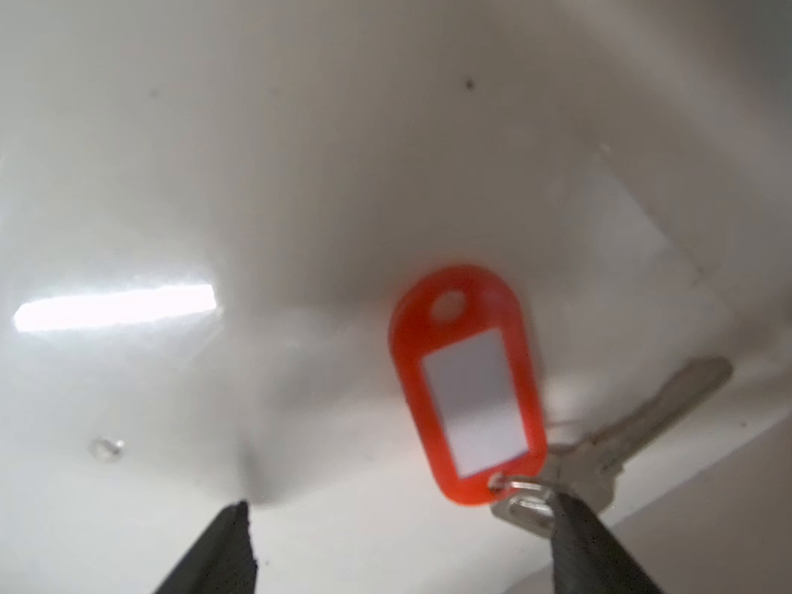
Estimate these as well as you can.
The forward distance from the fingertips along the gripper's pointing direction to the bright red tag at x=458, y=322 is 0.7 inches.
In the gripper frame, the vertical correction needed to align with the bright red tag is 1.1 inches up.
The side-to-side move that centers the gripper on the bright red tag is 0.5 inches right.
